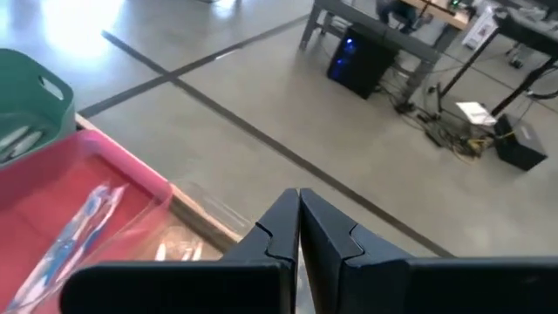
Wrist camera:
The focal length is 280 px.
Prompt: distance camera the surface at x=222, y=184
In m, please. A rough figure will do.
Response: approximately 1.5 m

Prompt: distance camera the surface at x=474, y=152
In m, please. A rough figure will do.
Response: approximately 2.5 m

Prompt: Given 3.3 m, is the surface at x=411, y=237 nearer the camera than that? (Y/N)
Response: Y

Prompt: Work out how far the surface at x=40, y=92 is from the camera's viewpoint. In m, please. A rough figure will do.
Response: approximately 0.5 m

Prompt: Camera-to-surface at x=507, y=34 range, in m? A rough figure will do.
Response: approximately 2.1 m

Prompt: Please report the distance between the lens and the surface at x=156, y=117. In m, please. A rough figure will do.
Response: approximately 1.7 m

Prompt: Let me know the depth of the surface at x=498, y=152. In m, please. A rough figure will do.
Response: approximately 2.6 m

